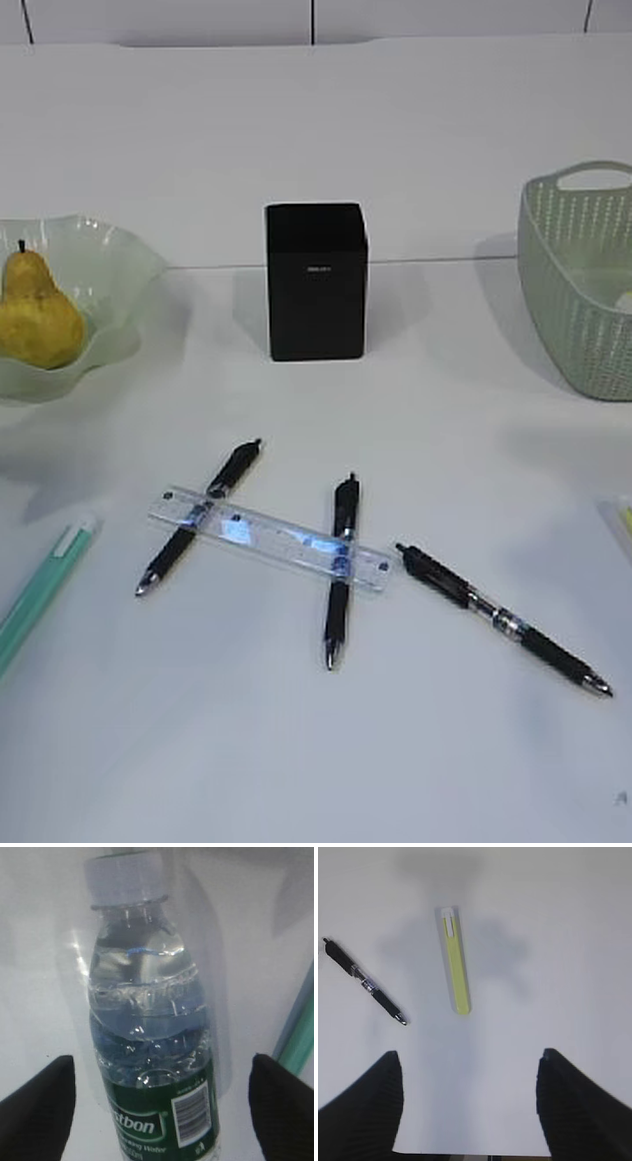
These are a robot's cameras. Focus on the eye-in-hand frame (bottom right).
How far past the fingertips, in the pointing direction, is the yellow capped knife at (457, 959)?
About 26 cm

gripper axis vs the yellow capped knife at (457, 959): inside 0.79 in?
No

